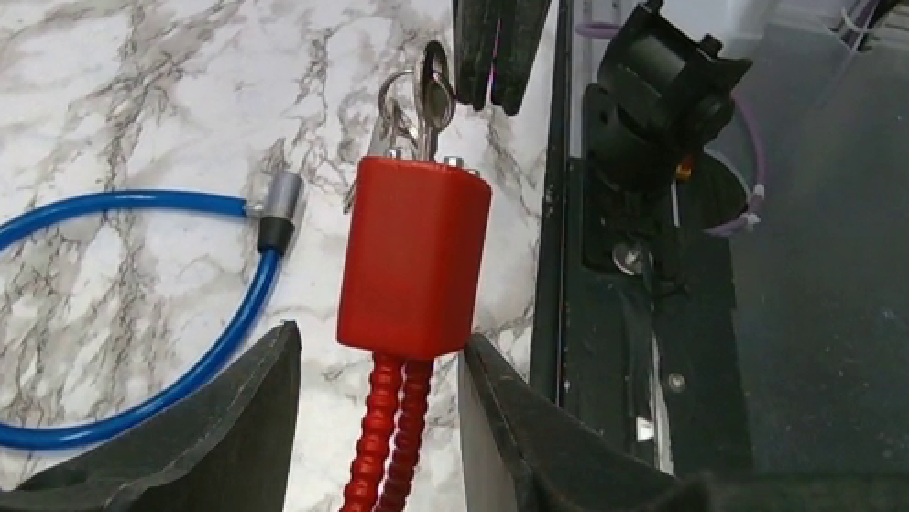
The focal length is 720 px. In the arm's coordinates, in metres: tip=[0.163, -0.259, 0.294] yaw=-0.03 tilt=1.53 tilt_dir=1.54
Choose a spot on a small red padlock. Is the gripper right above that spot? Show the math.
Small red padlock: pixel (418, 213)
Where the gripper would land: (379, 350)
Gap right in the picture ~ 0.002 m
Gap up in the picture ~ -0.005 m, ignoring height (the point only appears above the landing spot because of the viewpoint)
Picture right, in the arm's axes = (cos(yaw), sin(yaw)) = (cos(-0.03), sin(-0.03)) = (1.000, -0.030)
Picture up, in the arm's axes = (-sin(yaw), cos(yaw)) = (0.030, 1.000)
Move = gap right * picture right + gap up * picture up = 0.002 * (1.000, -0.030) + (-0.005) * (0.030, 1.000) = (0.002, -0.005) m
Goal = tip + move = (0.163, -0.259) + (0.002, -0.005) = (0.165, -0.264) m
Distance to move = sqrt(0.002**2 + (-0.005)**2) = 0.005 m
Lined up (within 0.02 m)? 0.005 < 0.02, so yes
